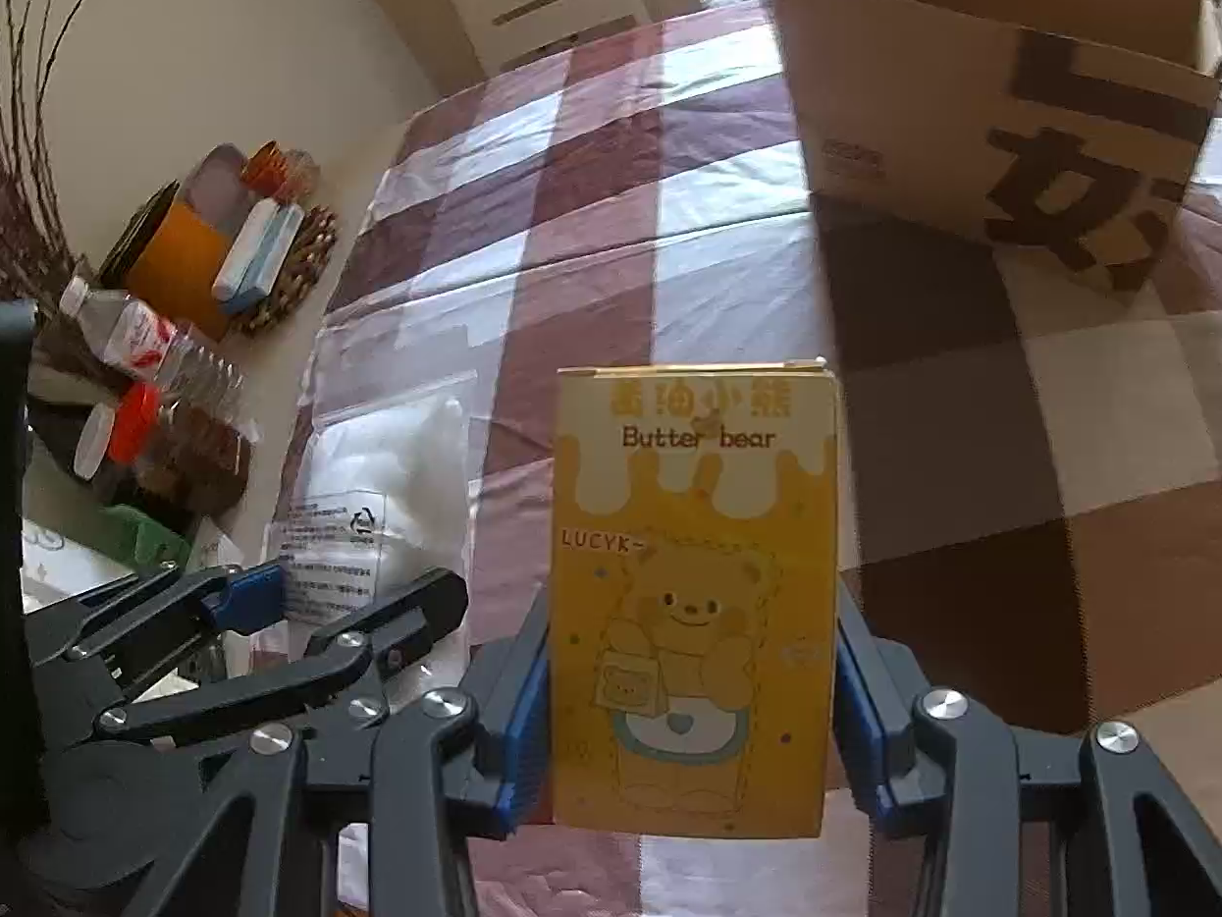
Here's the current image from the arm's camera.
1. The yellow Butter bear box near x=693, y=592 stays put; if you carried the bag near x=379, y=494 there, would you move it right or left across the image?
right
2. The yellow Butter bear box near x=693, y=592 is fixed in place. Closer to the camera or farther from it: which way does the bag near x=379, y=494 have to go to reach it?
closer
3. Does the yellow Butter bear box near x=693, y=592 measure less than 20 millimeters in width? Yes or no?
No
